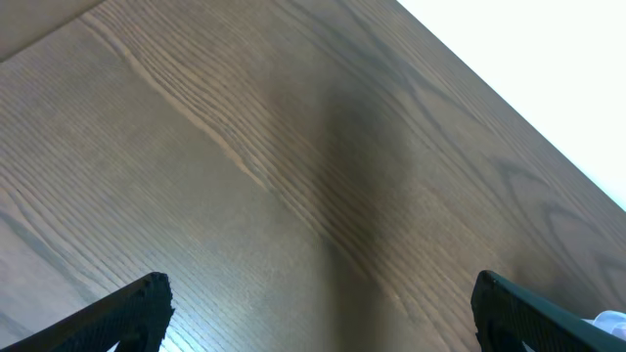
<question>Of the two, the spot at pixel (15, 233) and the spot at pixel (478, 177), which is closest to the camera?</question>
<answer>That would be the spot at pixel (15, 233).</answer>
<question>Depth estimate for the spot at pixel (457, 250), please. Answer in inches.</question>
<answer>Close to 15.9 inches.</answer>
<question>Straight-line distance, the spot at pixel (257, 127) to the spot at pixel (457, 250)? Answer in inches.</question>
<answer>Roughly 11.6 inches in a straight line.</answer>
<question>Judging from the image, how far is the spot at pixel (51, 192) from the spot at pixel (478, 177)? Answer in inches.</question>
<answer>They're about 19.9 inches apart.</answer>
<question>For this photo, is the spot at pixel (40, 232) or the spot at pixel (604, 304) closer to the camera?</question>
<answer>The spot at pixel (40, 232) is closer.</answer>
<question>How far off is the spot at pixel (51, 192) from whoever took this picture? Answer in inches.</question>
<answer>Looks like 12.3 inches.</answer>
